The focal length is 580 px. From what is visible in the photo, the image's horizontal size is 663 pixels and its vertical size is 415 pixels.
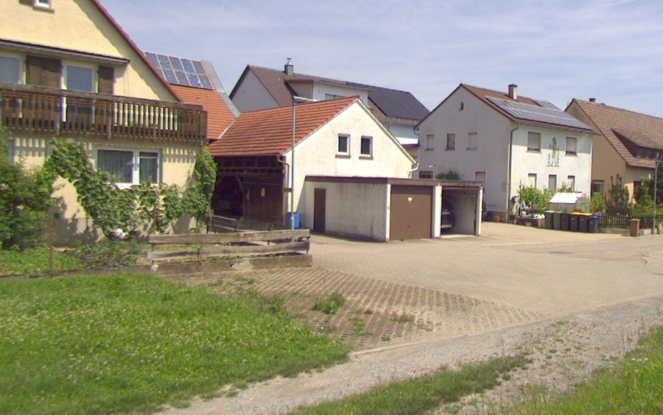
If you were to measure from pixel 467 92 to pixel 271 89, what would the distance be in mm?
14128

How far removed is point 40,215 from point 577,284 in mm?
14276

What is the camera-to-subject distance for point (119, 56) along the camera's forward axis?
21.2 meters

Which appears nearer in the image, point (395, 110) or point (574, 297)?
point (574, 297)

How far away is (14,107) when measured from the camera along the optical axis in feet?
57.4

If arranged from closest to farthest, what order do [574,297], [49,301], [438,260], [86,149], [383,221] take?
[49,301] → [574,297] → [438,260] → [86,149] → [383,221]

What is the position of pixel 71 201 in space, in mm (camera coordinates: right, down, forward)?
(-7853, -187, 18799)

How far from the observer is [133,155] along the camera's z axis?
784 inches

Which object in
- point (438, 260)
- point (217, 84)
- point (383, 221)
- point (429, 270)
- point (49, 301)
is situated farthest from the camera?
point (217, 84)

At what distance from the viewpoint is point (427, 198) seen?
24596 millimetres

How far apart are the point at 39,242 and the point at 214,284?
25.4 feet

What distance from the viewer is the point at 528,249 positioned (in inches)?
840

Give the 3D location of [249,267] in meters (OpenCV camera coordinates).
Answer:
(-1.90, 1.39, 14.18)

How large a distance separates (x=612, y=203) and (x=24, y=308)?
4809 centimetres

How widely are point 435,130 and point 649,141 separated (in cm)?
2222

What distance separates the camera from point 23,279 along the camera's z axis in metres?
11.3

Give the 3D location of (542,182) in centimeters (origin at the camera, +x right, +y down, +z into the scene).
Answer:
(1487, -164, 3921)

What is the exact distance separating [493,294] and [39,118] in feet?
46.2

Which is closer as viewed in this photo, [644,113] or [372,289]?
[372,289]

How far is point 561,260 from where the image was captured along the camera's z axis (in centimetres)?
1708

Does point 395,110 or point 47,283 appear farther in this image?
point 395,110

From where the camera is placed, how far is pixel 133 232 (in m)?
19.9

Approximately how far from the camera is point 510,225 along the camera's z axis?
113ft
